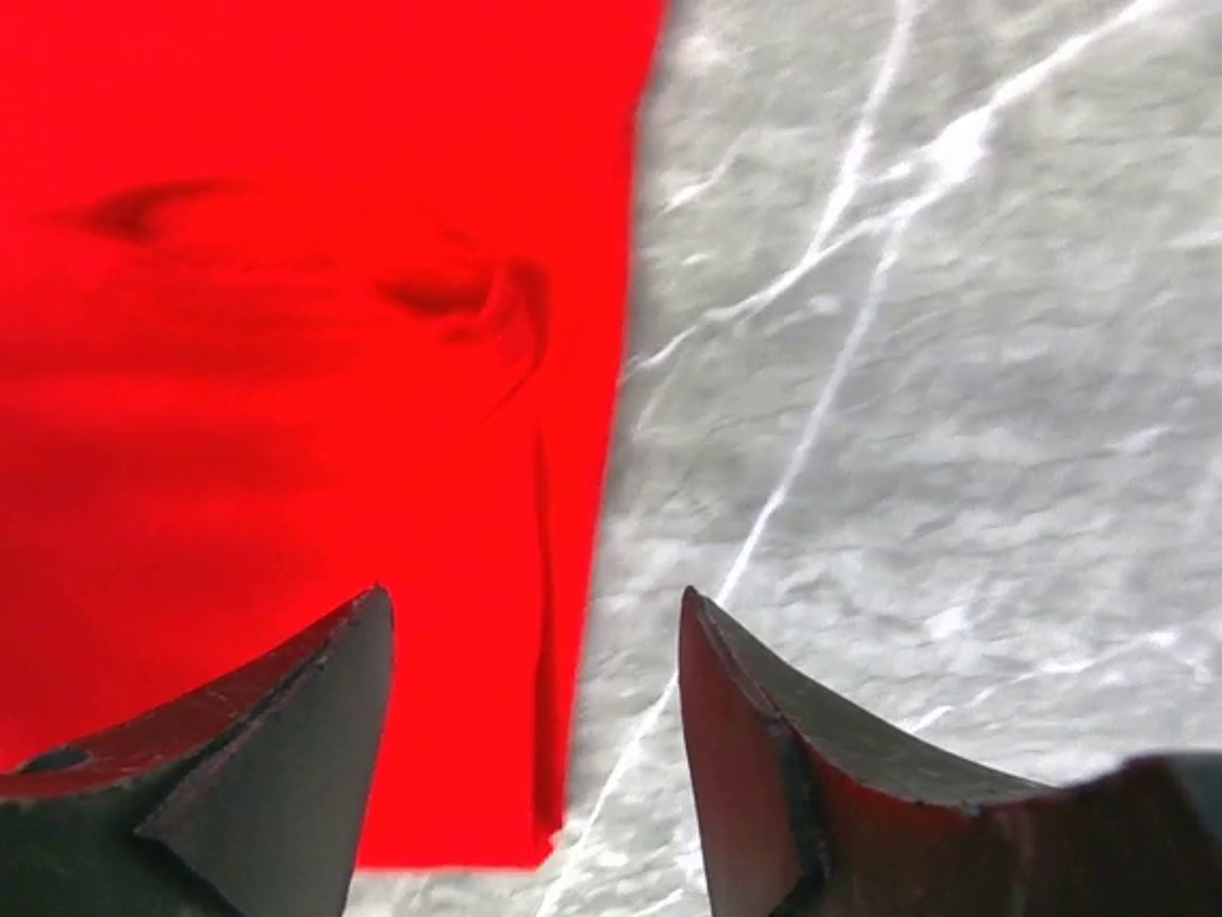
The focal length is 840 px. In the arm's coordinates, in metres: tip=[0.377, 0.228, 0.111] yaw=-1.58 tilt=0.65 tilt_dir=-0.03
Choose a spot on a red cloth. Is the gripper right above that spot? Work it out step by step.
Red cloth: at (242, 289)
Where the gripper would land: (541, 498)
Error right in the picture ≈ -0.080 m
Error up in the picture ≈ 0.058 m
Picture right, in the arm's axes = (cos(yaw), sin(yaw)) = (cos(-1.58), sin(-1.58)) = (-0.009, -1.000)
Picture up, in the arm's axes = (-sin(yaw), cos(yaw)) = (1.000, -0.009)
Move = error right × picture right + error up × picture up = -0.080 × (-0.009, -1.000) + 0.058 × (1.000, -0.009) = (0.059, 0.079) m
Target = tip + move = (0.377, 0.228) + (0.059, 0.079) = (0.436, 0.307) m
Length of the move = √(0.059² + 0.079²) = 0.099 m
Lined up (within 0.02 m)? 0.099 ≥ 0.02, so no
